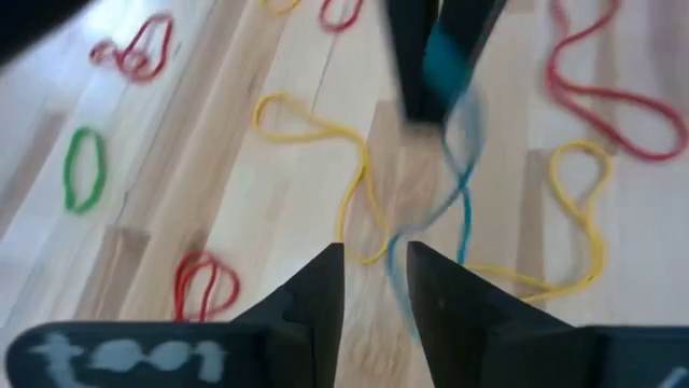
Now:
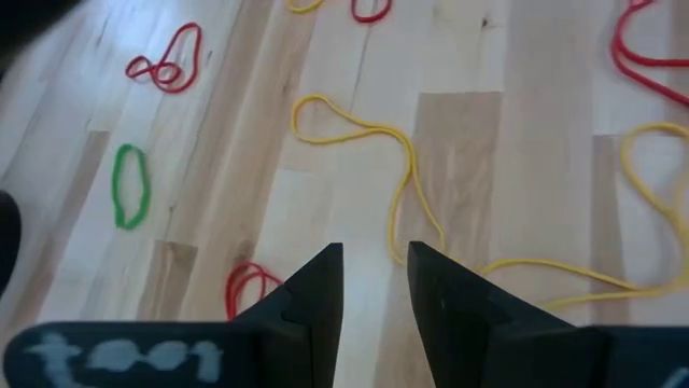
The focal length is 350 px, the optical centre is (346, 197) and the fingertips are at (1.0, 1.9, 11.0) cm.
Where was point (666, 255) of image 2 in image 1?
[578, 258]
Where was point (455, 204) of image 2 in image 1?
[401, 204]
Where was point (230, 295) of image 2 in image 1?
[180, 283]
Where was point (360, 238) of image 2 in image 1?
[310, 232]
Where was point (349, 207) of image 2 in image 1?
[302, 202]
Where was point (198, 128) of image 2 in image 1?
[161, 117]
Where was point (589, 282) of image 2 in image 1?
[513, 284]
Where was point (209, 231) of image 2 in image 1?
[164, 218]
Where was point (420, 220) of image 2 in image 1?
[368, 217]
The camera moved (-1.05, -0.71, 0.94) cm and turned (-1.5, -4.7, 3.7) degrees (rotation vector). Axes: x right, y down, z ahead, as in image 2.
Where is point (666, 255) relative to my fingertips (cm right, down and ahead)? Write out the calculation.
Same point in image 1: (578, 258)
Lens distortion: small
Without the rotation = (578, 258) rotated by (1.5, 4.7, -3.7) degrees = (624, 235)
Shift in x = 624 − 666 = -42 px
Pixels from centre = 624 − 346 = 278 px
Depth = (focal length × move right − pixels from centre × move ahead) / shift = (350 × (-1.05) − 278 × 0.94) / (-42) = (-367.5 − 261.32) / (-42) = -628.82 / (-42) = 15.0 cm
Right of the camera ≈ 13.9 cm
Down from the camera ≈ 2.5 cm
Offset = (right, down, depth) − fingertips = (13.9, 2.5, 15.0) − (1.0, 1.9, 11.0) = (12.9, 0.6, 4.0) cm
Between the fingers? no
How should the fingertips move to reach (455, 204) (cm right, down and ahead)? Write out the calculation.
Same point in image 1: (401, 204)
Lens distortion: small
Without the rotation = (401, 204) rotated by (1.5, 4.7, -3.7) degrees = (431, 190)
Shift in x = 431 − 455 = -24 px
Pixels from centre = 431 − 346 = 85 px
Depth = (focal length × move right − pixels from centre × move ahead) / shift = (350 × (-1.05) − 85 × 0.94) / (-24) = (-367.5 − 79.9) / (-24) = -447.4 / (-24) = 18.6 cm
Right of the camera = (x − centre x) × depth / focal length = (455 − 346) × 18.6 / 350 = 5.8 cm
Down from the camera = (y − centre y) × depth / focal length = (204 − 197) × 18.6 / 350 = 0.4 cm
Offset = (right, down, depth) − fingertips = (5.8, 0.4, 18.6) − (1.0, 1.9, 11.0) = (4.8, -1.5, 7.6) cm
Between the fingers? no
